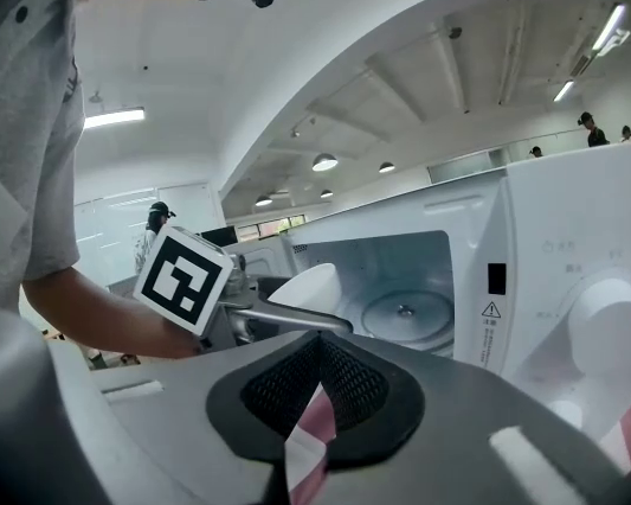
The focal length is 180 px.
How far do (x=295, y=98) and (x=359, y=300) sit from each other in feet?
5.63

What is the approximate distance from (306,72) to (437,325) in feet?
5.90

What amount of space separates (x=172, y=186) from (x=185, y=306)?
3607mm

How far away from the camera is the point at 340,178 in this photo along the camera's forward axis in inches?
259.80

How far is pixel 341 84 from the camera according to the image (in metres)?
2.51

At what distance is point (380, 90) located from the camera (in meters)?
2.83

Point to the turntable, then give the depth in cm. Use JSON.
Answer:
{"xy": [407, 315], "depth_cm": 30.0}

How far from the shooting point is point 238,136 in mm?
2084

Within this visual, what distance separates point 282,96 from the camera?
1318 mm

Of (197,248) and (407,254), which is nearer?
(197,248)

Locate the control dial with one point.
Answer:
[610,309]

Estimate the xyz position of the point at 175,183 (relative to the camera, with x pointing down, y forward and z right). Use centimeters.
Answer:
(-117.0, 256.1, -247.3)

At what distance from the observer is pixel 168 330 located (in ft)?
0.44

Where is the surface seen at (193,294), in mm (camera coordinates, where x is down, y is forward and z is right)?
(32, 119, -91)

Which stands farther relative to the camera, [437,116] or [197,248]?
[437,116]

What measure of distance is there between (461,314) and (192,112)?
4.10 meters

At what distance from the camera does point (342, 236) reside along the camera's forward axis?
0.694ft

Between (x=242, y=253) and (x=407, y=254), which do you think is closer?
(x=242, y=253)

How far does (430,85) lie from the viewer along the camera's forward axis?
2.66 meters
